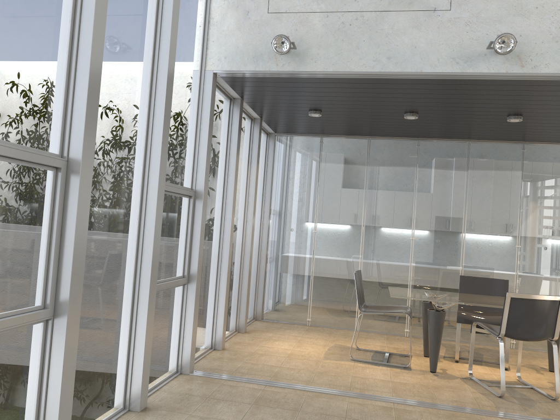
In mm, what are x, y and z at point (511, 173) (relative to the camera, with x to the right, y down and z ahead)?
(3041, -479, 6382)

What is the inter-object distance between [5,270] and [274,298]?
4.99m

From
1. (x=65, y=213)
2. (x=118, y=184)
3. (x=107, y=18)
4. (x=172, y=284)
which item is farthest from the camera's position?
(x=172, y=284)

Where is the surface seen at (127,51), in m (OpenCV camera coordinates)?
(-0.97, -1.01, 3.10)

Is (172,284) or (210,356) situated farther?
(210,356)

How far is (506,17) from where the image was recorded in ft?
12.7

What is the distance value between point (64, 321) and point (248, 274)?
12.0 ft

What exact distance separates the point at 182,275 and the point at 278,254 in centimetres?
285

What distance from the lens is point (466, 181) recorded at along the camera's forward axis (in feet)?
21.4

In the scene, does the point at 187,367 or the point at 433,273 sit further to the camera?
the point at 433,273

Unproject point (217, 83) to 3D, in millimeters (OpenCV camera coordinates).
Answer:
(-609, -1227, 4719)

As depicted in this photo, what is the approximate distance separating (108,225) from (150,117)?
0.87 meters

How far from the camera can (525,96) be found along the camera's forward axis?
4.42 meters

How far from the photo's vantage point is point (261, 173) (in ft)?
22.4

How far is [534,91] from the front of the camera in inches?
168

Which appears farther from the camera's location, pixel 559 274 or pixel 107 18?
pixel 559 274

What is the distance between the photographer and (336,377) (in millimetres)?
4474

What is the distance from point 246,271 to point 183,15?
320cm

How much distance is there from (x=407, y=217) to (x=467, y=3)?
3.21 m

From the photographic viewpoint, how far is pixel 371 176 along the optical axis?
6772mm

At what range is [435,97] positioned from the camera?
15.2 ft

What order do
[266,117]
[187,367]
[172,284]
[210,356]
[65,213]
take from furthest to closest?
[266,117], [210,356], [187,367], [172,284], [65,213]

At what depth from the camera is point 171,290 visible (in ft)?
13.2
